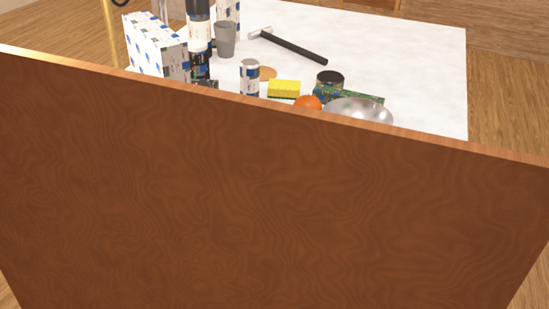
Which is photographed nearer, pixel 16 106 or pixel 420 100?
pixel 16 106

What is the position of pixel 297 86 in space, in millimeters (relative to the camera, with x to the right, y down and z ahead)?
(66, -194, 1253)

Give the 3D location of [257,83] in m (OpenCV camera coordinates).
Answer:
(-0.046, -0.188, 1.162)

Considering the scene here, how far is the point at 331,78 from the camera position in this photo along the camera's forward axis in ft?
4.264

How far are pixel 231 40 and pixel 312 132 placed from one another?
956 mm

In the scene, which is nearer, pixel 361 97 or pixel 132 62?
pixel 132 62

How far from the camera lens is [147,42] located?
0.822 meters

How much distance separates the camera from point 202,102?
1.882ft

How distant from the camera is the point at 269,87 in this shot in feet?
4.077

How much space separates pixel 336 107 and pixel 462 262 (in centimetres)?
65.2

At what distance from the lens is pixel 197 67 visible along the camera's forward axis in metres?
1.271

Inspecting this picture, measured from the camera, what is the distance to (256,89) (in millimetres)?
1171

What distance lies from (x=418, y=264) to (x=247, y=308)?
0.352 metres

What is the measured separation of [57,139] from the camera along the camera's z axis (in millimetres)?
717

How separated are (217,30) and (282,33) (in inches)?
13.15

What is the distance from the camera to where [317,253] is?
669 millimetres

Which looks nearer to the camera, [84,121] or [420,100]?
[84,121]

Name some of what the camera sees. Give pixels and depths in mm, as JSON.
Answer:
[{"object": "hammer", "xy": [286, 44], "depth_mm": 1518}, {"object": "jar", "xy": [198, 59], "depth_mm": 1257}, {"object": "cup", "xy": [225, 38], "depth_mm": 1404}, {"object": "sponge", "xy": [283, 89], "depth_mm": 1241}]
